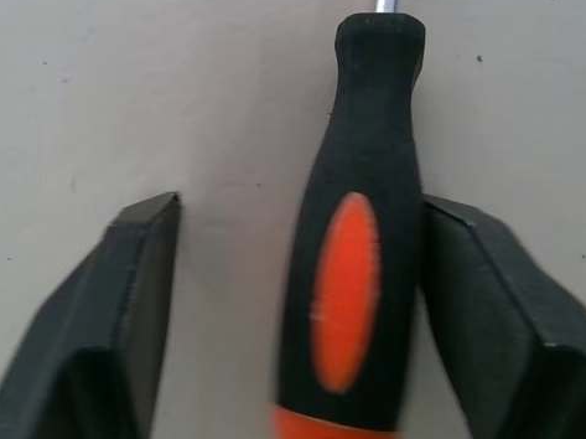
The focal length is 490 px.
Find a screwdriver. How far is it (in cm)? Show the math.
Position in the image: (358, 236)
Edge pixels: (314, 167), (419, 182)
Span in pixels = √((419 − 314)² + (182 − 167)²) = 106 px
Real span ≈ 1.9 cm
Distance from the camera = focal length × real span / span in pixels = 490 × 1.9 / 106 = 8.8 cm
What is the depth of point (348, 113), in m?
0.087
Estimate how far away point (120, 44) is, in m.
0.110
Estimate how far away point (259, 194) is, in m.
0.101
